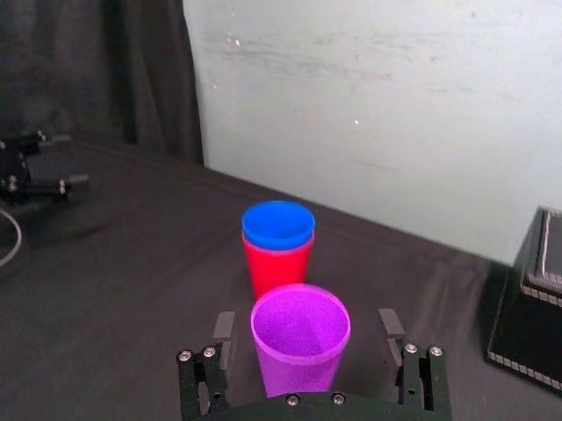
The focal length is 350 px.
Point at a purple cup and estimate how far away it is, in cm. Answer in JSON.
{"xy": [301, 324], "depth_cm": 26.4}
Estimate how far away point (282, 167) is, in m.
0.90
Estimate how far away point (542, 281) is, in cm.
23.8
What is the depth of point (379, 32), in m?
0.64
